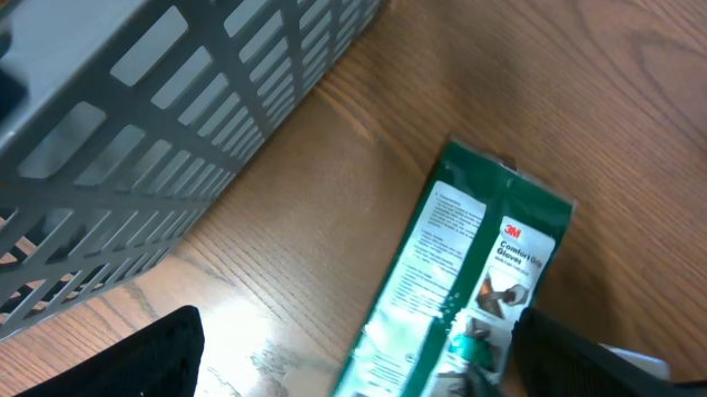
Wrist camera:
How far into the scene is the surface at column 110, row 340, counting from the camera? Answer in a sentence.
The surface at column 110, row 340 is at a depth of 32 centimeters.
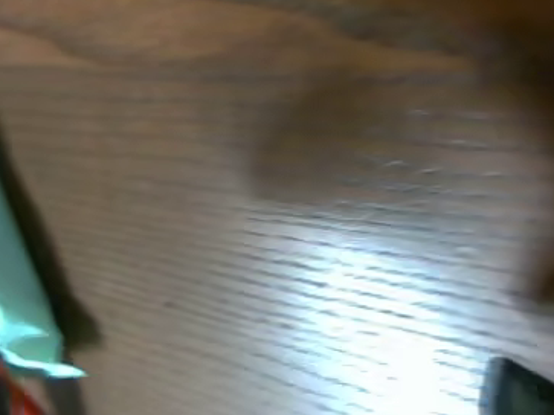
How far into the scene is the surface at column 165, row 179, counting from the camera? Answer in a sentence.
The surface at column 165, row 179 is at a depth of 14 centimeters.
